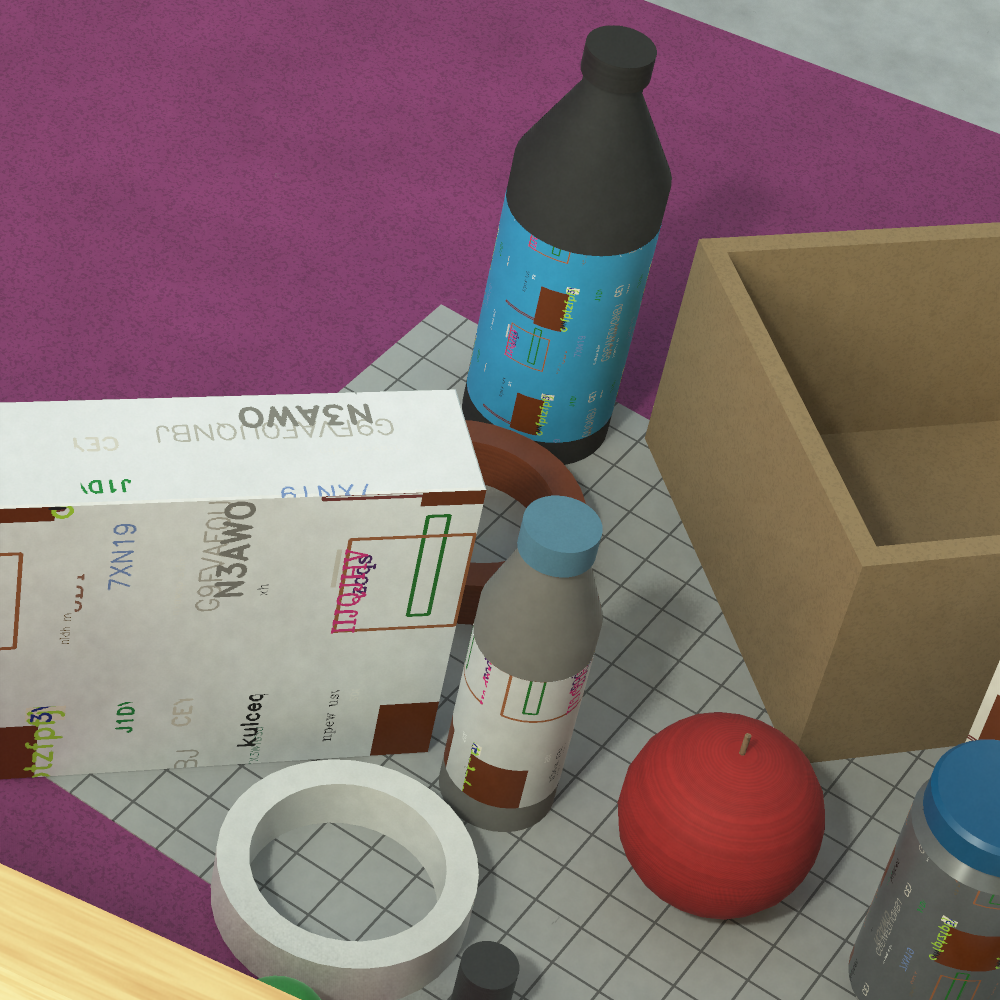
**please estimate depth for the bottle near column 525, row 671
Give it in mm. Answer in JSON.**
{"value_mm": 1076}

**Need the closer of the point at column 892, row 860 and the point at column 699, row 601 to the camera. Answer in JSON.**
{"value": "point at column 892, row 860"}

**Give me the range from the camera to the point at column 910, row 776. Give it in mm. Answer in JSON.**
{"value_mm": 1200}

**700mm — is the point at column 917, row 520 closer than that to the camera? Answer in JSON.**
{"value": false}

